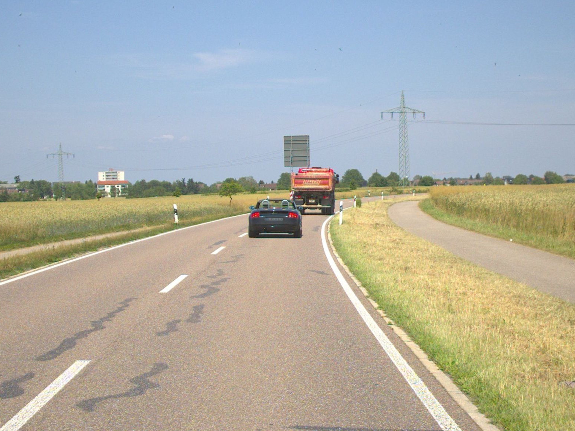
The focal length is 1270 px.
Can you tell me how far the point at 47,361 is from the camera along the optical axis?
11.4m

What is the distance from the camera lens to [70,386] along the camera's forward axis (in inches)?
392

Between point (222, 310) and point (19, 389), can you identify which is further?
point (222, 310)

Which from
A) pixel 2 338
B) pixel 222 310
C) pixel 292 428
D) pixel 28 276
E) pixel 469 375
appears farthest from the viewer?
pixel 28 276

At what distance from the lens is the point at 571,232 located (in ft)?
134

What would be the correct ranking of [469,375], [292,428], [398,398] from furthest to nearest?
[469,375] > [398,398] > [292,428]

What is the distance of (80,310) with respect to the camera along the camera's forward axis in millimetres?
16216

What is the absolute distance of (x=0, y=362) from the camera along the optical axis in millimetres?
11345

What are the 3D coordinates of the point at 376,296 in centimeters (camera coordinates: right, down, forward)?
(133, 121, 1898)

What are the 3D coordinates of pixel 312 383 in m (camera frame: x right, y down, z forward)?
(0.20, 1.35, 10.27)

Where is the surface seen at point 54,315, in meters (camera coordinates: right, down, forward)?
(-2.85, 1.22, 15.45)

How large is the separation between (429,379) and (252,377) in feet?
4.84

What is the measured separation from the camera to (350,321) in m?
15.2

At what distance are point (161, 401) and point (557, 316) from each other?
8.91 metres

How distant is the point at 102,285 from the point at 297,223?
67.4 feet

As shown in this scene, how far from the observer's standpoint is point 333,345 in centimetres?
1285

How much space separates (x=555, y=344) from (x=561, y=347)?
10cm

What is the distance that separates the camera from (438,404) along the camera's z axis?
9.41m

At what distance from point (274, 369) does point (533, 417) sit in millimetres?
3223

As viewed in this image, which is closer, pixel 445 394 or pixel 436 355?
pixel 445 394

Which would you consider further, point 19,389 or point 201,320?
point 201,320

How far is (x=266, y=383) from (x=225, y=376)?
1.91 feet

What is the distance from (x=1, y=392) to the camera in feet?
31.7
